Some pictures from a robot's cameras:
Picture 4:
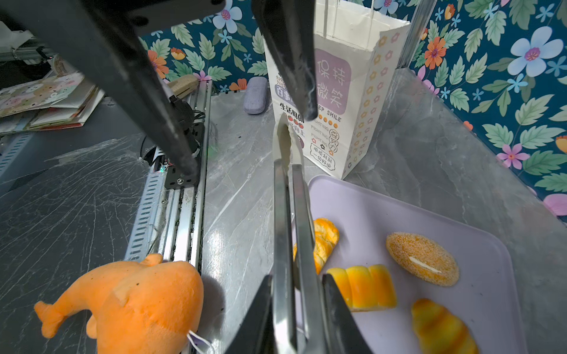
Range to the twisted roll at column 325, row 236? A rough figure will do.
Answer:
35 centimeters
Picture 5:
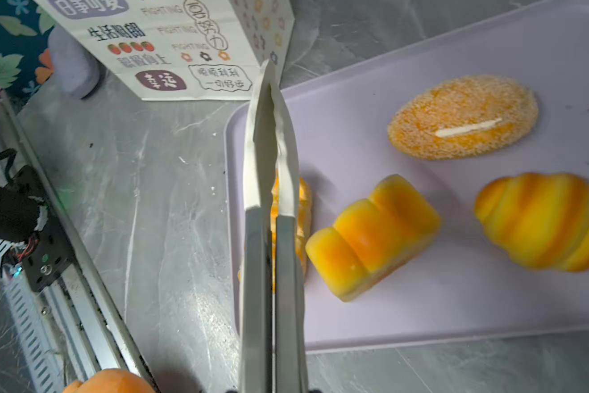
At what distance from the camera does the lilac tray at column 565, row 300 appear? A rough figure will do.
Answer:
23 centimeters
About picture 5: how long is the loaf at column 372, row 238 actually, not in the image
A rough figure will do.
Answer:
9 centimeters
